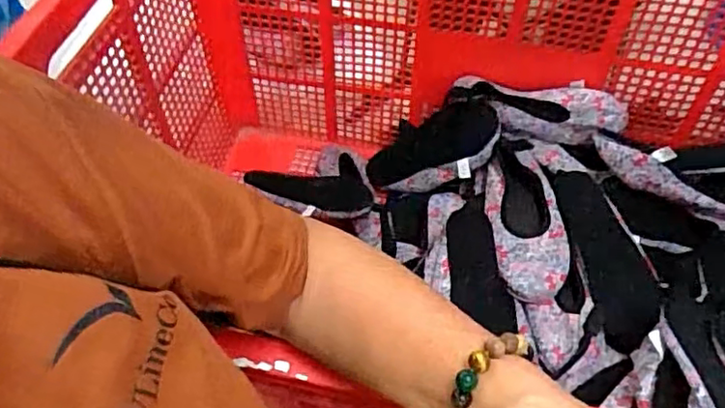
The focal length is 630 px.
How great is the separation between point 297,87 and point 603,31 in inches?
20.02

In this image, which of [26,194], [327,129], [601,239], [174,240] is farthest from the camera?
[327,129]

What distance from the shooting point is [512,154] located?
96.8 cm

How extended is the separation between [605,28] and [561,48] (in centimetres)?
6.8

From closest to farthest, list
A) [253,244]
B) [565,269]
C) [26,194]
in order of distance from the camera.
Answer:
1. [26,194]
2. [253,244]
3. [565,269]

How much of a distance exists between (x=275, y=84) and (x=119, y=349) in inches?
37.03

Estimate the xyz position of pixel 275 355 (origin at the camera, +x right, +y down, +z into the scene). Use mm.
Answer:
(-57, 100, 419)

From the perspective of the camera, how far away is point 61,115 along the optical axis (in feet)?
0.81

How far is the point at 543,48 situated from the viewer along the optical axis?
0.95 metres

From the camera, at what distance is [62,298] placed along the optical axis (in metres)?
0.21

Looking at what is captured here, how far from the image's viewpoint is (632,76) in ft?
3.11

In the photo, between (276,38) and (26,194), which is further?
(276,38)

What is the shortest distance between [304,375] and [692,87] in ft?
2.64

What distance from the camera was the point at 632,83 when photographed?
3.138 feet

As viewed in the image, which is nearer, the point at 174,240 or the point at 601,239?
the point at 174,240

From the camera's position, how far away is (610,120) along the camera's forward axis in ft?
3.19

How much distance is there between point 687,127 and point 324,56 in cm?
59.5

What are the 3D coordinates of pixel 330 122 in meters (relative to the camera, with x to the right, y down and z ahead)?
(-0.059, -0.150, 1.157)

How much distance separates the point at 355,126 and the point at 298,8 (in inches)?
9.80

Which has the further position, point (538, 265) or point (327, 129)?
point (327, 129)

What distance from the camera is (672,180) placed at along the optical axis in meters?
0.92

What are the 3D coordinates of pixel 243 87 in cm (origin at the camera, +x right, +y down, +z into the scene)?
(-21.5, -21.0, 113.7)

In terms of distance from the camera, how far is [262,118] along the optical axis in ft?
3.85
